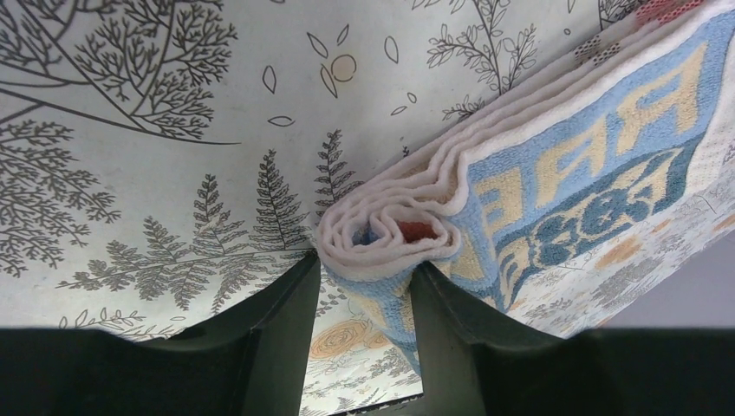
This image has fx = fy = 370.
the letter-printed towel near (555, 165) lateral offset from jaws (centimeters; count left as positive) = -7.4
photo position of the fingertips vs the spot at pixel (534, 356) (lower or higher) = higher
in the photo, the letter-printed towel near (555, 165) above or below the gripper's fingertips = above
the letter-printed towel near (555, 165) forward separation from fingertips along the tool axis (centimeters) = 2.4
